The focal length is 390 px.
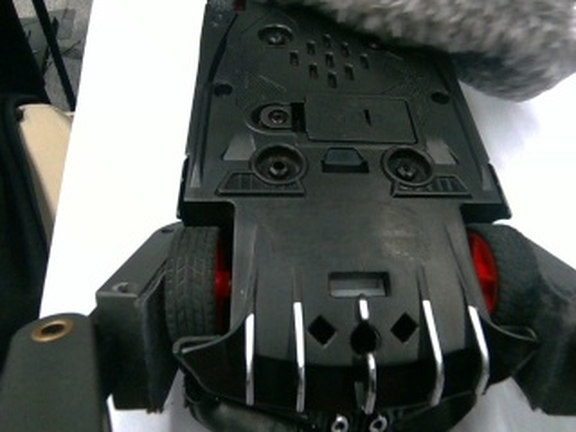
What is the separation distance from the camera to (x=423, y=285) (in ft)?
0.198

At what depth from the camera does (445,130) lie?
79mm

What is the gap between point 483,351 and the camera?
0.187 ft

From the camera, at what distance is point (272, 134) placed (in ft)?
0.250

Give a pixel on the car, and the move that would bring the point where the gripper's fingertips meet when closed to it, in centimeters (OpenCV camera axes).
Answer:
(337, 180), offset (-0.2, -1.3, -4.2)

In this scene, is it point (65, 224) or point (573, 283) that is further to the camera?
point (65, 224)

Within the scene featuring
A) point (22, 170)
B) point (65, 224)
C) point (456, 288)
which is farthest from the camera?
point (22, 170)

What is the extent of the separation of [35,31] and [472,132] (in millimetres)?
1462

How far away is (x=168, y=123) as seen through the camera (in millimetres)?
136

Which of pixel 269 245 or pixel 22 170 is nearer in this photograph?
pixel 269 245

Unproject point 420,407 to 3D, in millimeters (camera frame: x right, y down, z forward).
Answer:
(21, 30, 61)

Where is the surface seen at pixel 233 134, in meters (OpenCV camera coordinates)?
(-0.011, -0.016, 0.076)

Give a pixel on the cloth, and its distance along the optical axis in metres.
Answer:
(470,42), 0.097 metres

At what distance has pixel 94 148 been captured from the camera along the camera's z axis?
0.131 meters

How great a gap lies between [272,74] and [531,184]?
0.090m

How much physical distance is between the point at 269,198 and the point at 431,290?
0.099 ft

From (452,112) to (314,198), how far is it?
0.038 meters

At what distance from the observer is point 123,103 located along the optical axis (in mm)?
141

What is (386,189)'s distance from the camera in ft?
0.230
